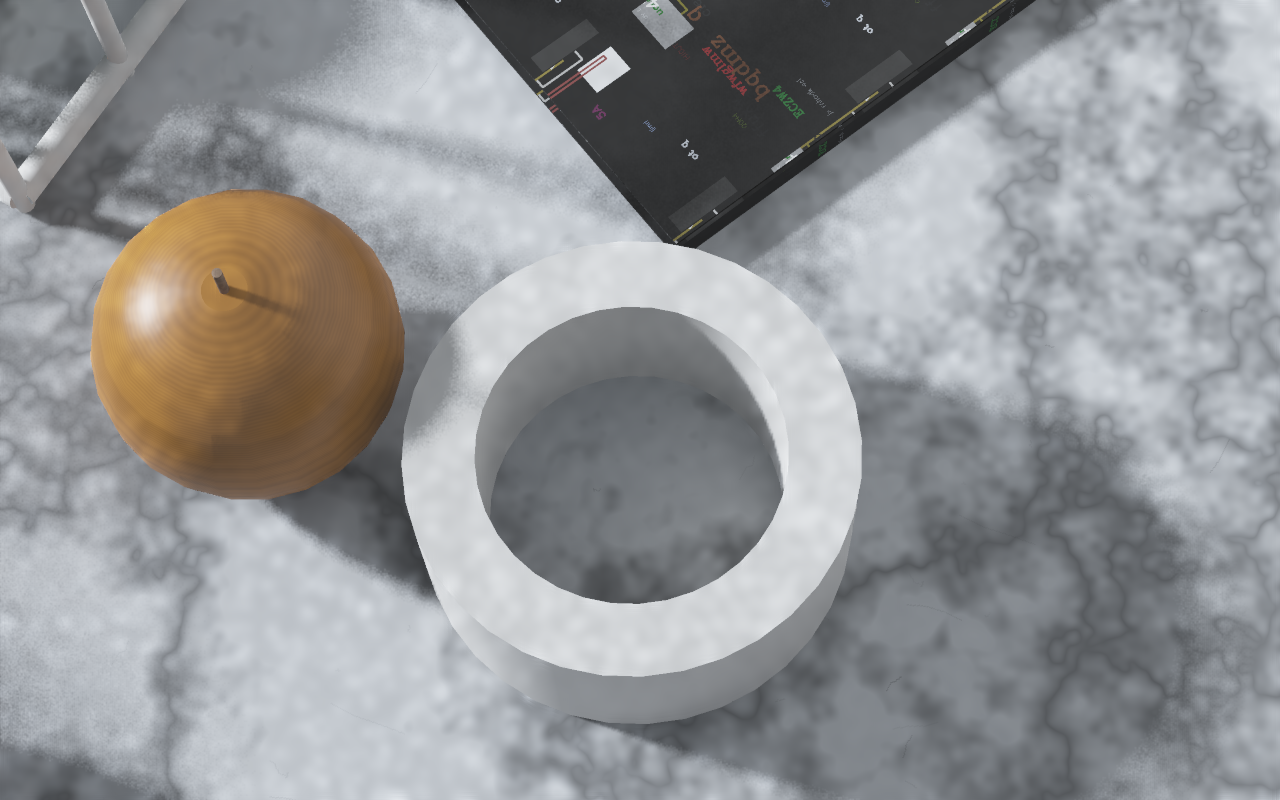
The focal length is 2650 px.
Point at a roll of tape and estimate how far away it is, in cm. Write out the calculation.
Location: (590, 341)
Endpoints: (563, 252), (715, 708)
Size in the image = √((715 − 563)² + (708 − 252)²) = 481 px
Real size ≈ 11.9 cm
Depth = focal length × real size ÷ size in the image = 2650 × 11.9 ÷ 481 = 65.6 cm
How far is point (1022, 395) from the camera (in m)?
0.69
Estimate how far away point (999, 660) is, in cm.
66.8
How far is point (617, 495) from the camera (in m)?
0.69
